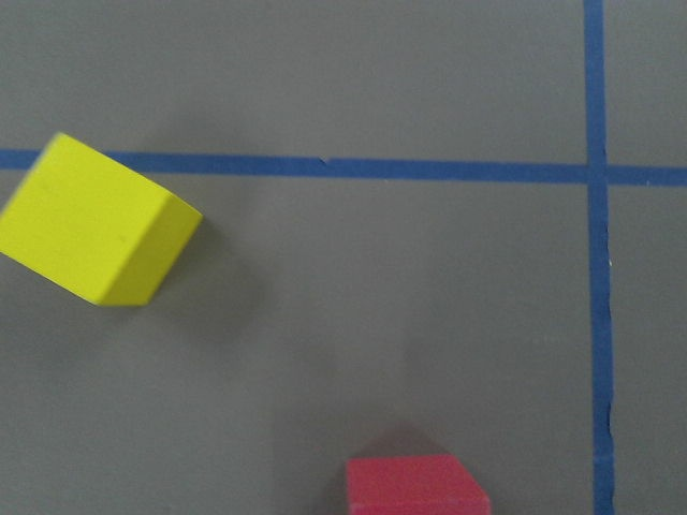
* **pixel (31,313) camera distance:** 22.6 cm
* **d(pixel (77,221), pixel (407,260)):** 13.8 cm
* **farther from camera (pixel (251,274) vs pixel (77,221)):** pixel (251,274)
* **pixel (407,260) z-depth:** 23.3 cm
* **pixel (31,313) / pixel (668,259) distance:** 29.9 cm
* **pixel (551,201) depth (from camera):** 23.8 cm
